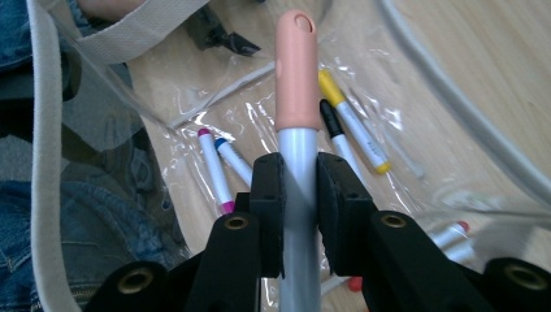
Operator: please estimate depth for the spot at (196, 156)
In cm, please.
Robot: 32.4cm
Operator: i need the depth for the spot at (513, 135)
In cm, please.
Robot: 31.1cm
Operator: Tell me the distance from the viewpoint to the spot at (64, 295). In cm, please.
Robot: 11.1cm
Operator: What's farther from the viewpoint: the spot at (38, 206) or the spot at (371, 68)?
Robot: The spot at (371, 68)
